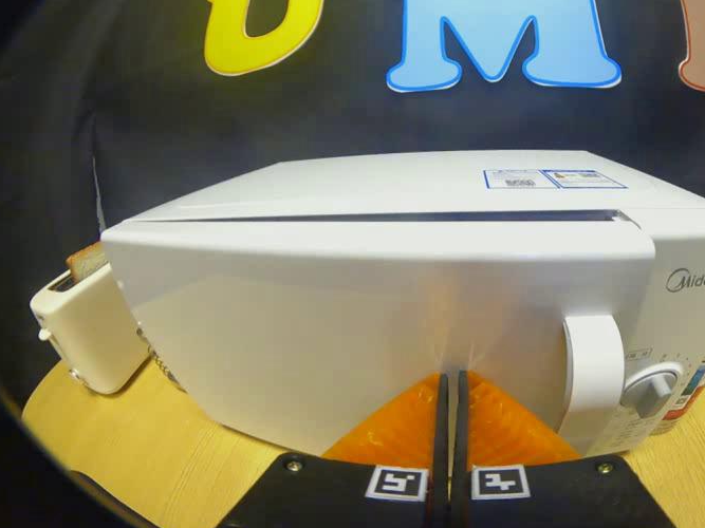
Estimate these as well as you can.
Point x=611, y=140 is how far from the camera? 35.7 centimetres
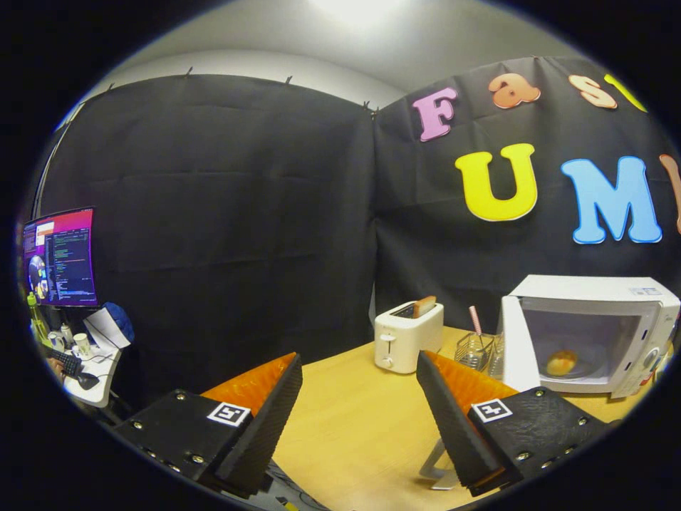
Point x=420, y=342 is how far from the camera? 47.1 centimetres
